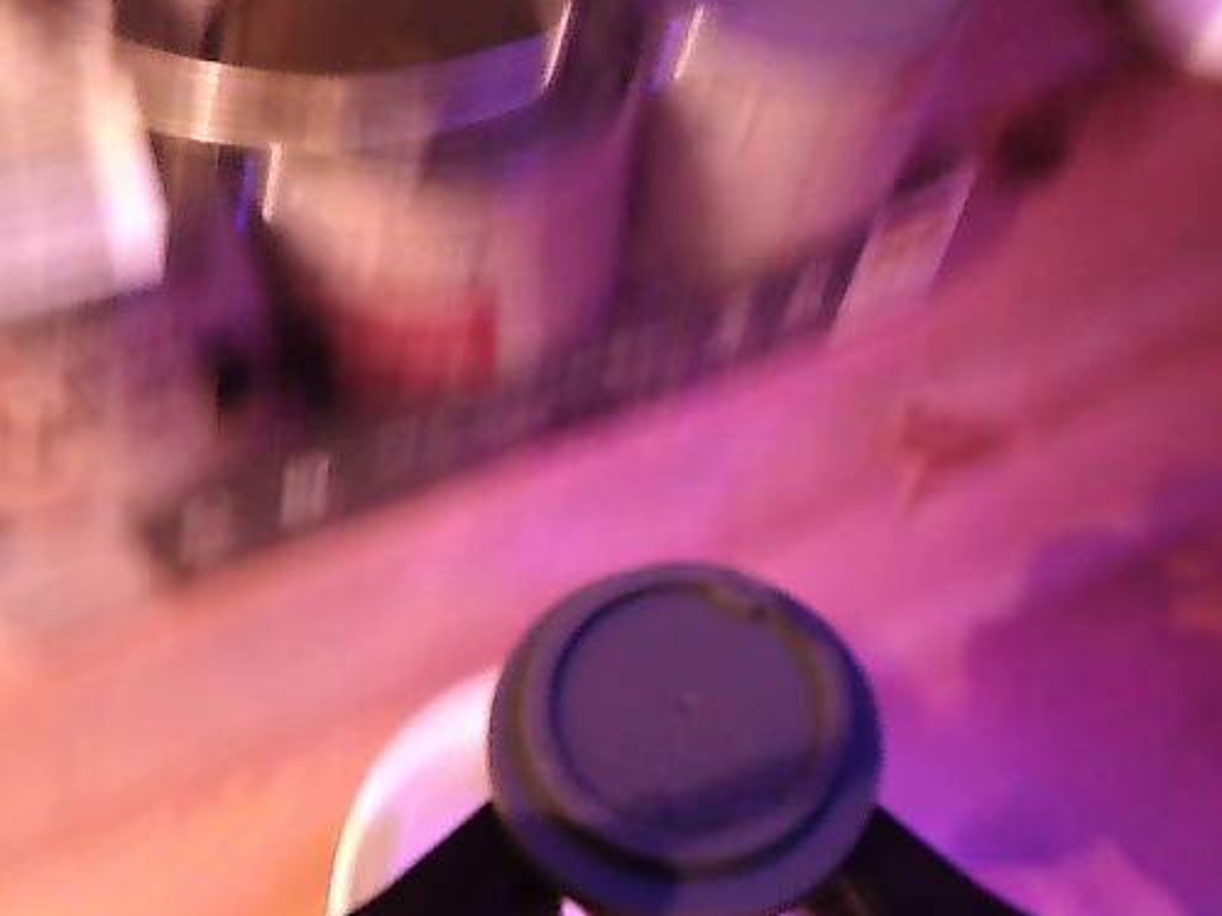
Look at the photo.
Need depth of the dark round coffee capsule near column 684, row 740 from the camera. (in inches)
approx. 3.5 inches
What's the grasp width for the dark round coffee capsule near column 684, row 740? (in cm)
approx. 3.2 centimetres
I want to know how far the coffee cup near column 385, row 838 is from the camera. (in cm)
approx. 20.5 centimetres
